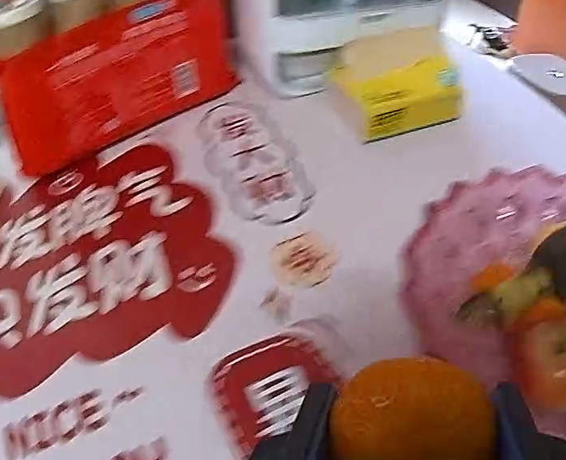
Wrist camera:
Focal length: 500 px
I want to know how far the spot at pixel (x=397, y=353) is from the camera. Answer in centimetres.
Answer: 35.9 centimetres
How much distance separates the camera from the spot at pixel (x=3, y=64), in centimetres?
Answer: 43.4 centimetres
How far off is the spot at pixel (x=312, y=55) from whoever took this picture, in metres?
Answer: 0.565 metres
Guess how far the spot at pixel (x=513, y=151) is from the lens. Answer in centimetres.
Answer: 52.6 centimetres
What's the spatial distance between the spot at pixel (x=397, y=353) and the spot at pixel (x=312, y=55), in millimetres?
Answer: 368 millimetres
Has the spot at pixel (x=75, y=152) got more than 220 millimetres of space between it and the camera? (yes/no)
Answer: yes
